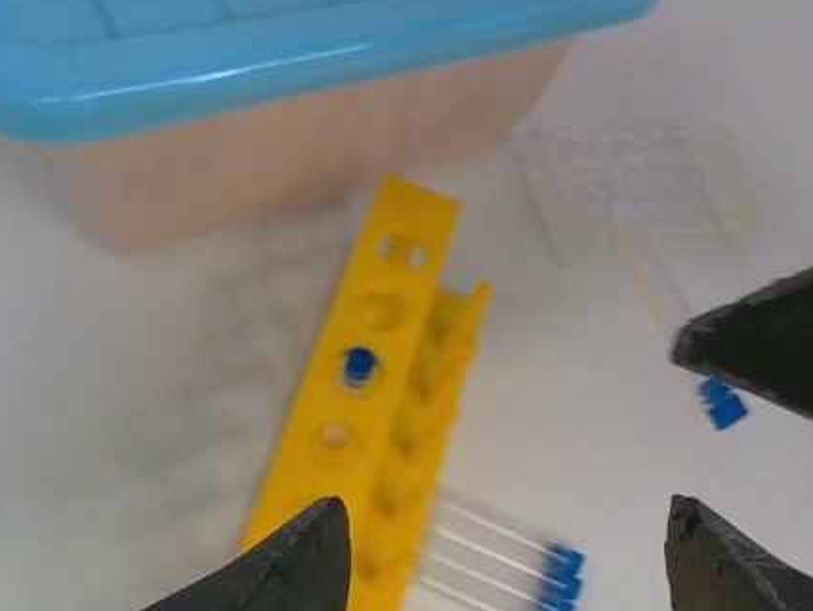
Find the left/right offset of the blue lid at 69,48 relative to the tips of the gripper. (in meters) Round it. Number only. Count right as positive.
-0.15
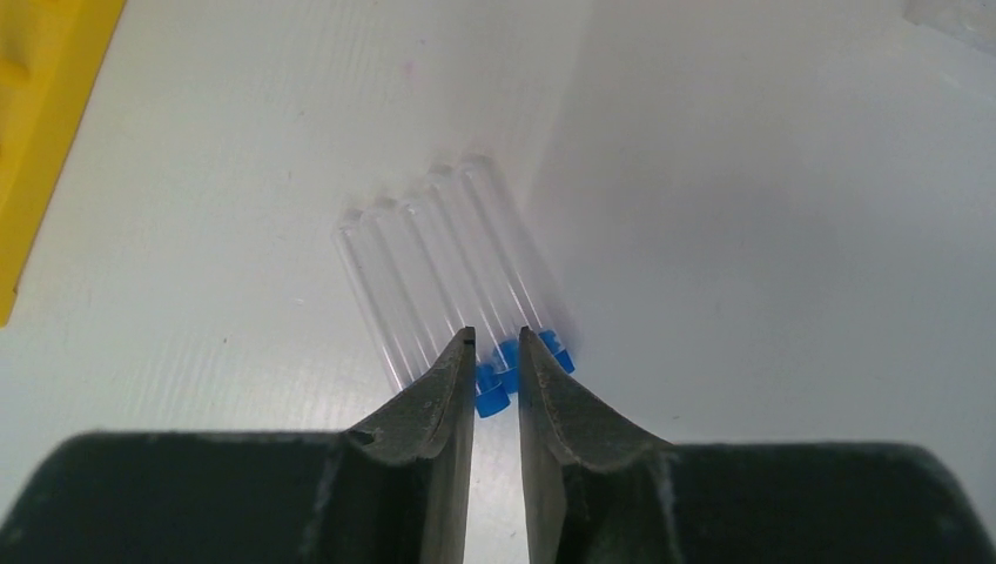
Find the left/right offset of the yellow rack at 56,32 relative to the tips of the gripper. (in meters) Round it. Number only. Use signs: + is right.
-0.17
